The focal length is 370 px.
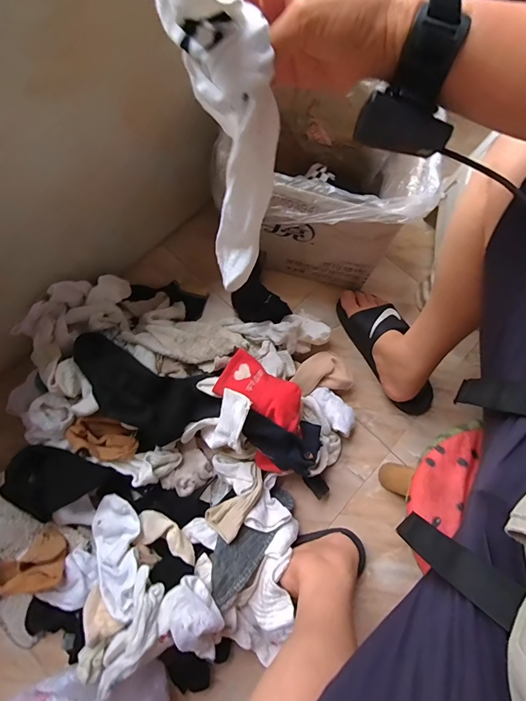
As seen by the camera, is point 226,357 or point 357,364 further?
point 357,364

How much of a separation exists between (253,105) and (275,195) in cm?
26.6

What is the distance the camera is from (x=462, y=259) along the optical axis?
411 millimetres

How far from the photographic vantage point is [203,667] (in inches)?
20.20

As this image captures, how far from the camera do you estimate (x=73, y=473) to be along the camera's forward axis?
54.3 cm

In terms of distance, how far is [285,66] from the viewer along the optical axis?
29.5 centimetres

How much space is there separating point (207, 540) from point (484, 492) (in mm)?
370

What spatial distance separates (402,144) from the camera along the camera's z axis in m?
0.300

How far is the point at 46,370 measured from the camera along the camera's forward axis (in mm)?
545

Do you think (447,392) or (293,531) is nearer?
(293,531)

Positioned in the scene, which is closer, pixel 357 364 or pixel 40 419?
pixel 40 419

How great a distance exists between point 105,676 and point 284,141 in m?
0.848

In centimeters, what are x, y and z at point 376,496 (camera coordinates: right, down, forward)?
(19.1, 24.8, 62.1)

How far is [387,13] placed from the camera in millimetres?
246

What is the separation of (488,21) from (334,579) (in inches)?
22.11

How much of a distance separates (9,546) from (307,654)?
0.423m

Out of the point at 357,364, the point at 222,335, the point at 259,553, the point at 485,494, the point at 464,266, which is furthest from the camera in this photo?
the point at 357,364

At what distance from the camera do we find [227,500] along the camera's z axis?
554 mm

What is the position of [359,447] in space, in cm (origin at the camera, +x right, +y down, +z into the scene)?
(16.9, 17.0, 64.0)

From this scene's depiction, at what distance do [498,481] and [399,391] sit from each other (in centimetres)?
30.7

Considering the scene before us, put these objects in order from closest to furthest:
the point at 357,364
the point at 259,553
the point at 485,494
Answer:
the point at 485,494
the point at 259,553
the point at 357,364

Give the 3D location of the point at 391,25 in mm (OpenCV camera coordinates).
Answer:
(87, -221, 249)

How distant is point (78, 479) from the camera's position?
544mm
